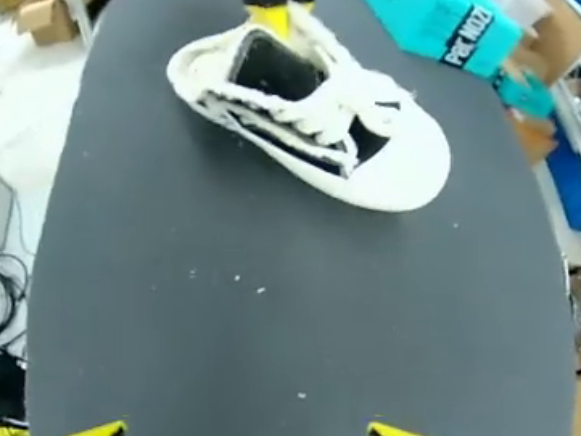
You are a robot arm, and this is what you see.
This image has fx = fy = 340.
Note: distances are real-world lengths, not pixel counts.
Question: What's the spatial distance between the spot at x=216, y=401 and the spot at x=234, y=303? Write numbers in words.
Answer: Eighty-four millimetres

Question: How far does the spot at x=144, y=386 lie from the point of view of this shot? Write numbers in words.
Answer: Two hundred twenty-eight millimetres

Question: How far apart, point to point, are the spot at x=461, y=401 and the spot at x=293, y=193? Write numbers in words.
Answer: Two hundred seventy-four millimetres

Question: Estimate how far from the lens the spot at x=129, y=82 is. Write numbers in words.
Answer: Three hundred sixty-eight millimetres

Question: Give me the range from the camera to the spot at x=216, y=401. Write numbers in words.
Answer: Two hundred thirty-six millimetres

